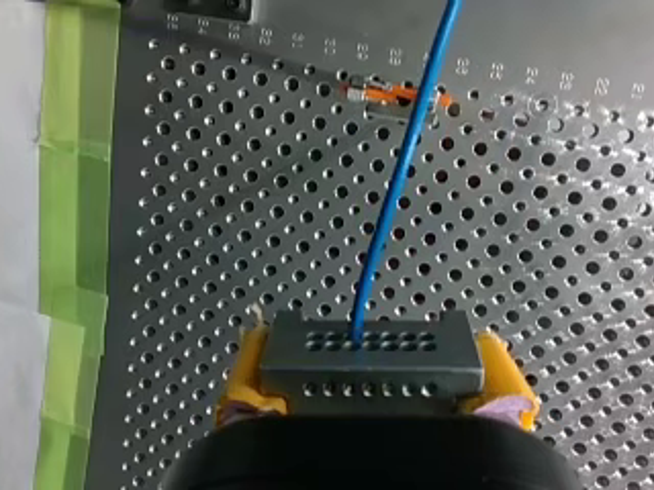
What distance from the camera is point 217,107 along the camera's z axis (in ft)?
1.298

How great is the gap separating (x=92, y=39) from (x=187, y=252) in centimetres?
14.6

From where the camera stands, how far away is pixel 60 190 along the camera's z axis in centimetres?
42.9

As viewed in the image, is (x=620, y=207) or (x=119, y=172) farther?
(x=119, y=172)

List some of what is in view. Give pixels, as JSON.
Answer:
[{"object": "grey connector", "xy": [370, 354]}, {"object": "blue cable", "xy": [401, 172]}]

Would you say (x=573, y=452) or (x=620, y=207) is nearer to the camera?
(x=620, y=207)

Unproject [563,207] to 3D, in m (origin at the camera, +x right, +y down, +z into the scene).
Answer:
(0.143, -0.023, 0.366)

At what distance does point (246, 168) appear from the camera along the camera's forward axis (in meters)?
0.400

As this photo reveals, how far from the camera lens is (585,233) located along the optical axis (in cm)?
36.6

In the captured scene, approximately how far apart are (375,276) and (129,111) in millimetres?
191

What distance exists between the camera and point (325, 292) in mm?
406

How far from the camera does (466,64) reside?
36.0 centimetres

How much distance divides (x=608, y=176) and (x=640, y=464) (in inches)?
7.56

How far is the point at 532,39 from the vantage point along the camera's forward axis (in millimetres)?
351

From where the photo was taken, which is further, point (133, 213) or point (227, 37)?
point (133, 213)

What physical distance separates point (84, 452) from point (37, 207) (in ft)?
0.609

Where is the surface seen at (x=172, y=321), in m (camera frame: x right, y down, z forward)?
(-0.107, 0.053, 0.433)

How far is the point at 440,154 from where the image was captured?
1.227 ft
